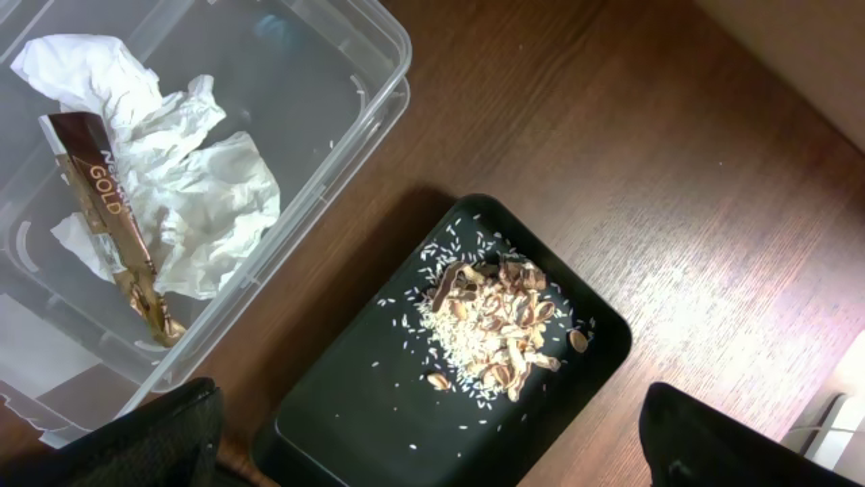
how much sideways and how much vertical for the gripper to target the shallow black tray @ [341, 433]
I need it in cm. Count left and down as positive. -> [7.5, 22.8]
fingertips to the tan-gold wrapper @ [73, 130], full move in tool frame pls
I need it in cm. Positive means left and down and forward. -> [22.7, -2.1, 20.7]
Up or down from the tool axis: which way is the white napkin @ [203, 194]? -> down
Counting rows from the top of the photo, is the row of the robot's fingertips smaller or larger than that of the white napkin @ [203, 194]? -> larger
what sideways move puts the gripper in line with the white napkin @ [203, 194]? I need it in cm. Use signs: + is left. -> 16.9
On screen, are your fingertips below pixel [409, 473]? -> no
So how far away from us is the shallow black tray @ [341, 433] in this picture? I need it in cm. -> 36.8
